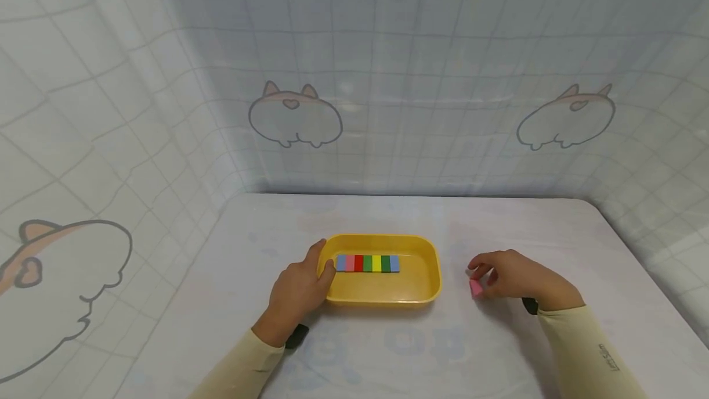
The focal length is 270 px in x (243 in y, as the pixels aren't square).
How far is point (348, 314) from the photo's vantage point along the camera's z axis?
521mm

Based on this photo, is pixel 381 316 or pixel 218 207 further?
pixel 218 207

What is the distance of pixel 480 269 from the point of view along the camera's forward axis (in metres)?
0.536

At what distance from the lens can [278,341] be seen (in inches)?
16.32

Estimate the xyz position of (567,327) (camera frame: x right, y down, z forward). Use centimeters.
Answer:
(30.6, 20.3, 37.0)

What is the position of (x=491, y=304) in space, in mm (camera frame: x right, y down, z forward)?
(273, 232, 521)

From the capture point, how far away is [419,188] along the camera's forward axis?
0.767 meters

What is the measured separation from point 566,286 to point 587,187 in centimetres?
47.3

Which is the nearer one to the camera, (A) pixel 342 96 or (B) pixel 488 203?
(A) pixel 342 96

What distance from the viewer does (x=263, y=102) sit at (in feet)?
1.906

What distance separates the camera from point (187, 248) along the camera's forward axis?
0.593 meters

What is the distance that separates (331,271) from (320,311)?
0.325 ft

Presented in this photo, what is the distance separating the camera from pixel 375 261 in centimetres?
59.6

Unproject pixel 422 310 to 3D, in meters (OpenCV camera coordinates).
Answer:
(0.134, 0.239, 0.517)

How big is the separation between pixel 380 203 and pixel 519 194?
39.8 cm

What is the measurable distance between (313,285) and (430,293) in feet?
0.787

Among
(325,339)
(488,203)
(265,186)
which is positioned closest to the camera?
(325,339)

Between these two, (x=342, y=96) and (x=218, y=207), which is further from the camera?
(x=218, y=207)

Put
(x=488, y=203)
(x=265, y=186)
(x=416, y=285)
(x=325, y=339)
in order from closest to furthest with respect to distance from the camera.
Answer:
(x=325, y=339) < (x=416, y=285) < (x=488, y=203) < (x=265, y=186)

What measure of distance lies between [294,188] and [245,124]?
0.235m

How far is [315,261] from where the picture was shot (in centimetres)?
50.4

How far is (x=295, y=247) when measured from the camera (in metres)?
0.654

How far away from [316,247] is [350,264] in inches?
4.11
